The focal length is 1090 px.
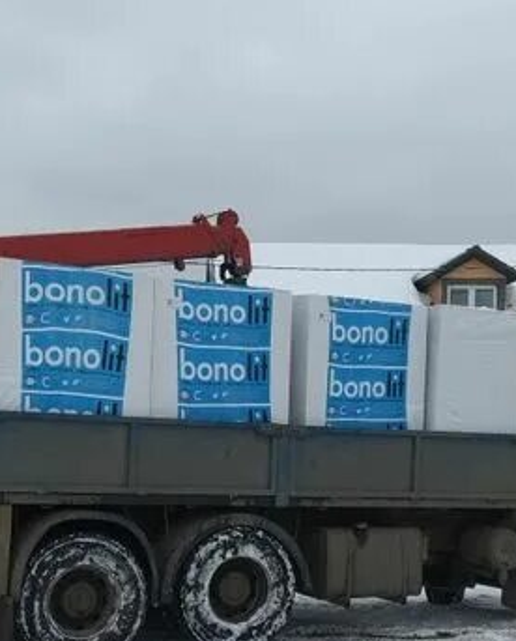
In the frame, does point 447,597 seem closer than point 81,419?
No

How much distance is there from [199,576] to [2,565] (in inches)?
62.8

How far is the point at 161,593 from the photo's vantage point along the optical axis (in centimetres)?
874

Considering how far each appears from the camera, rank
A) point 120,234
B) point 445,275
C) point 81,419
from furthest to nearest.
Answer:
point 445,275, point 120,234, point 81,419

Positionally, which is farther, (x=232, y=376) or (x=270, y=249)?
(x=270, y=249)

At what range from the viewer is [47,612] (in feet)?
27.1

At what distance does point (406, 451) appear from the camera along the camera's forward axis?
9362 millimetres

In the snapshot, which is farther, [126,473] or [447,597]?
[447,597]

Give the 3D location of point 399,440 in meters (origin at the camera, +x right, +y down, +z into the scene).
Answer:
(1.21, 1.02, 9.33)

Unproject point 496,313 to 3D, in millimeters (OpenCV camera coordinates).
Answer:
(2153, -65, 9932)

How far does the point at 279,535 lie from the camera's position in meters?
9.04

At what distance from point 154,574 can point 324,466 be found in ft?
5.46

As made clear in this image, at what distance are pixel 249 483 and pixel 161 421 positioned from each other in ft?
2.98

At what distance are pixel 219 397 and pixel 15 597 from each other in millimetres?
2222

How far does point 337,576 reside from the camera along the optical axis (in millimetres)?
9248

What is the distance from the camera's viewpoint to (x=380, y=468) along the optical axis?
9.27 metres

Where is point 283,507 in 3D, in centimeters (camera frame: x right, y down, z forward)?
(21, 156, 906)

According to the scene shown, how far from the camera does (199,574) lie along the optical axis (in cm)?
874

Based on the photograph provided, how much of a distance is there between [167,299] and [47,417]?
132 cm

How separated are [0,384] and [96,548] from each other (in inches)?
58.8

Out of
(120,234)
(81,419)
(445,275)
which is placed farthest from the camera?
(445,275)

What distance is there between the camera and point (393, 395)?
371 inches

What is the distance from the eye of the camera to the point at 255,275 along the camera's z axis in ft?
111
